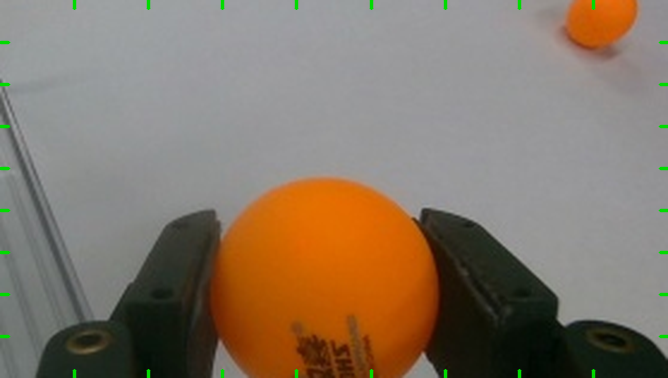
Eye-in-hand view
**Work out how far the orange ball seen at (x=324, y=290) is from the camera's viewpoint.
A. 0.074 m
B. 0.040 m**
A

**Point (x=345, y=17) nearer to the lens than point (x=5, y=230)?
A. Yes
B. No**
B

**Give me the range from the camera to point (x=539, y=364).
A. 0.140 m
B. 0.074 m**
B

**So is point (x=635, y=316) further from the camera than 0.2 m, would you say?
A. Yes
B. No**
A

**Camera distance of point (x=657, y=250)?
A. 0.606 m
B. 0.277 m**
B

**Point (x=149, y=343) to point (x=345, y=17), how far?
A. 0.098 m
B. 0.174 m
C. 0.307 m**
C

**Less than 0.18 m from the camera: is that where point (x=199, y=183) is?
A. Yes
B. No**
B

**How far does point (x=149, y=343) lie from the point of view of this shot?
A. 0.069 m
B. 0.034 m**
A

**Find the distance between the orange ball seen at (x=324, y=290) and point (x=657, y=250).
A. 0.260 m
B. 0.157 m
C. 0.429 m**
A

